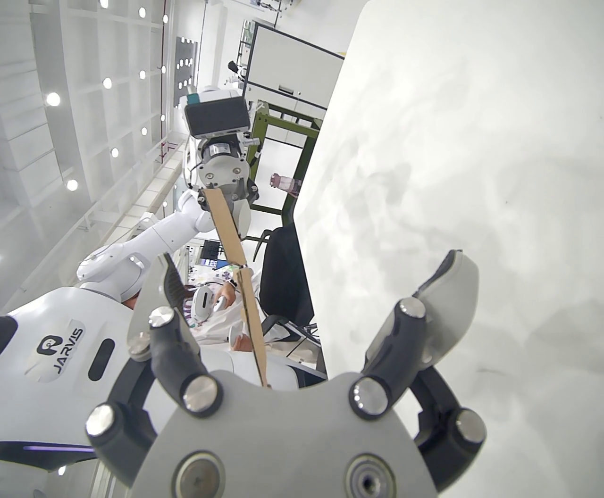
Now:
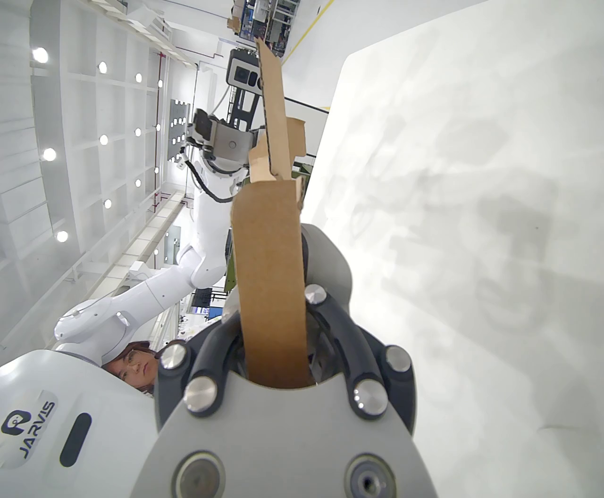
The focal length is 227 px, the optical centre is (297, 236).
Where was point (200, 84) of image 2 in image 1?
[209, 20]
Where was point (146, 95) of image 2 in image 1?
[151, 32]
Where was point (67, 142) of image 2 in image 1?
[71, 85]
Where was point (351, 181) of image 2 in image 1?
[356, 142]
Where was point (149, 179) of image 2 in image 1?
[156, 128]
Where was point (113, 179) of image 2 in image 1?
[119, 127]
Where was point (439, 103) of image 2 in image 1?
[447, 66]
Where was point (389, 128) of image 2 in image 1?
[398, 88]
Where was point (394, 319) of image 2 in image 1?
[379, 275]
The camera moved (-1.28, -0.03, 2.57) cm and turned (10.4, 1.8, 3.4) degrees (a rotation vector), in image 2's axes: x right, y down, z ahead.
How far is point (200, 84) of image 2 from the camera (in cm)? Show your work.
Same point in image 1: (209, 20)
Lens distortion: too large to triangulate
Estimated depth ≈ 590.5 cm
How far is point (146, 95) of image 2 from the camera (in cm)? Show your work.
Same point in image 1: (151, 32)
Lens distortion: too large to triangulate
Estimated depth ≈ 569.6 cm
